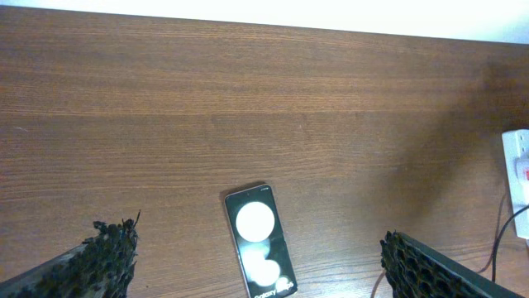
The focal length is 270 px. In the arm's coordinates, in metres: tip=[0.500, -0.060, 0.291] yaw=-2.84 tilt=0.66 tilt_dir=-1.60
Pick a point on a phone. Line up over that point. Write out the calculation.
Phone: pixel (265, 261)
Spot straight below the gripper: (212, 205)
Gap right in the picture ≈ 0.078 m
Gap up in the picture ≈ -0.081 m
Picture right, in the arm's axes = (cos(yaw), sin(yaw)) = (cos(-2.84), sin(-2.84)) = (-0.955, -0.297)
Picture up, in the arm's axes = (-sin(yaw), cos(yaw)) = (0.297, -0.955)
Move = gap right * picture right + gap up * picture up = 0.078 * (-0.955, -0.297) + (-0.081) * (0.297, -0.955) = (-0.099, 0.054) m
Target = tip + move = (0.500, -0.060) + (-0.099, 0.054) = (0.401, -0.006) m
Length of the move = sqrt((-0.099)^2 + 0.054^2) = 0.113 m
Lined up before moving (within 0.02 m)? 0.113 >= 0.02, so no
